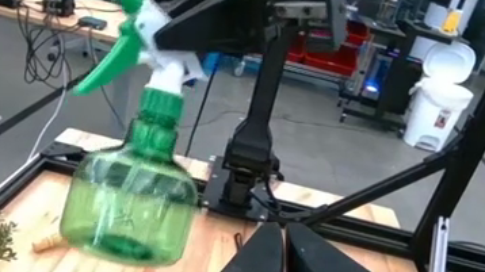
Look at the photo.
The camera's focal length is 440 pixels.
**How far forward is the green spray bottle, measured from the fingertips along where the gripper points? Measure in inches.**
Around 6.0 inches

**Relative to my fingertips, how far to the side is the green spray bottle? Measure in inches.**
3.2 inches left

